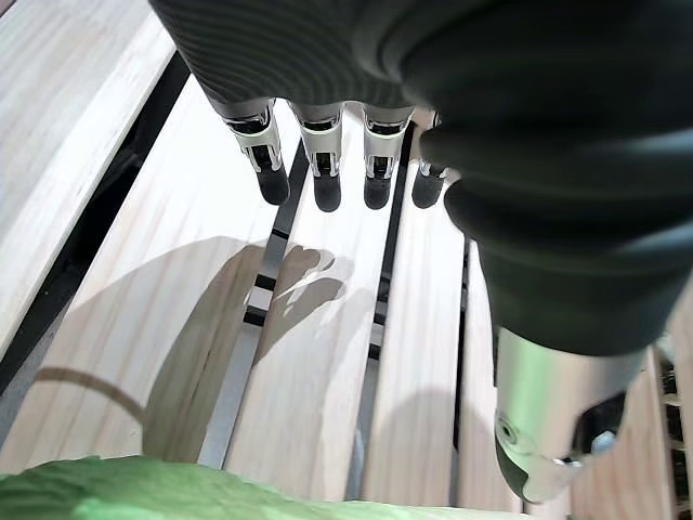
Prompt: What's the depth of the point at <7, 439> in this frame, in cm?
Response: 14.6 centimeters

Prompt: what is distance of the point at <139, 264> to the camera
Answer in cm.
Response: 18.7 centimeters

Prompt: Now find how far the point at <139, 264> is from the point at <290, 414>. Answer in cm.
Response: 12.0 centimeters

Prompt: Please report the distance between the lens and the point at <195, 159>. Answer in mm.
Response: 215 millimeters

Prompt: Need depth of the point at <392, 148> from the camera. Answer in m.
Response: 0.154 meters

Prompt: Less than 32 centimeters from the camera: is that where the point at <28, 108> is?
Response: yes

